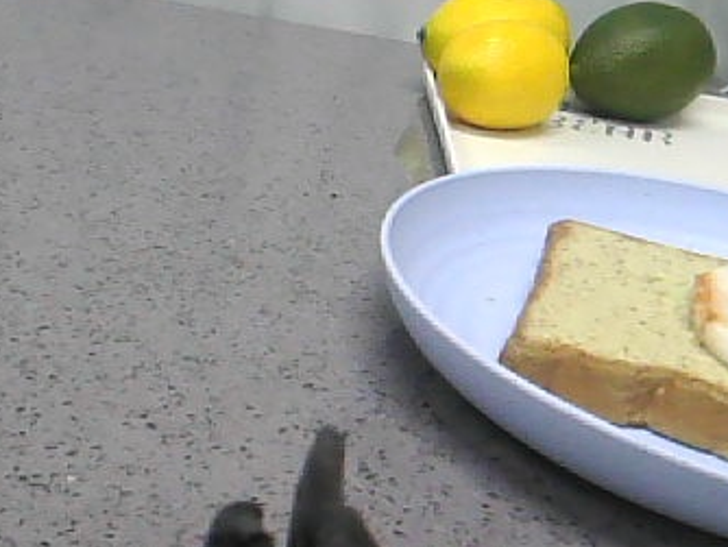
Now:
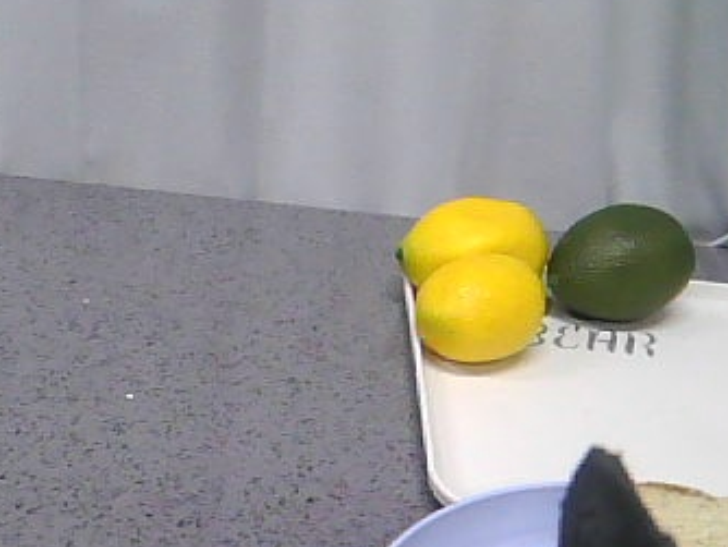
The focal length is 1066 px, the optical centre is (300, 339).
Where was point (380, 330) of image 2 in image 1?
[398, 106]
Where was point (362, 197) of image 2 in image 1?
[378, 21]
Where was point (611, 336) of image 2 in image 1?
[628, 130]
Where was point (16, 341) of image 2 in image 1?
[33, 73]
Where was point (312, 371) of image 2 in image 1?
[332, 122]
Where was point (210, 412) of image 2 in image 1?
[231, 135]
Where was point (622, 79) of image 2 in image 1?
out of view
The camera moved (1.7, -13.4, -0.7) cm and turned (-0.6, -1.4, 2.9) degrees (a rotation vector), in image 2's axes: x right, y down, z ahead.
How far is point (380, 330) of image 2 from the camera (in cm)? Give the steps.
Same point in image 1: (398, 106)
Lens distortion: small
Corrected for the turn = (398, 106) rotated by (0.6, 1.4, -2.9) degrees = (412, 88)
Shift in y = 88 - 330 = -242 px
Pixels from centre = 88 - 339 = -251 px
Depth = (focal length × move down - pixels from centre × move ahead) / shift = (1066 × (-13.4) - (-251) × (-0.7)) / (-242) = (-14284.4 - 175.7) / (-242) = -14460.1 / (-242) = 59.8 cm
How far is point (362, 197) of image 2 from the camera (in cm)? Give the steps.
Same point in image 1: (378, 21)
Lens distortion: small
Corrected for the turn = (378, 21) rotated by (0.6, 1.4, -2.9) degrees = (388, 4)
Shift in y = 4 - 197 = -193 px
Pixels from centre = 4 - 339 = -335 px
Depth = (focal length × move down - pixels from centre × move ahead) / shift = (1066 × (-13.4) - (-335) × (-0.7)) / (-193) = (-14284.4 - 234.5) / (-193) = -14518.9 / (-193) = 75.2 cm
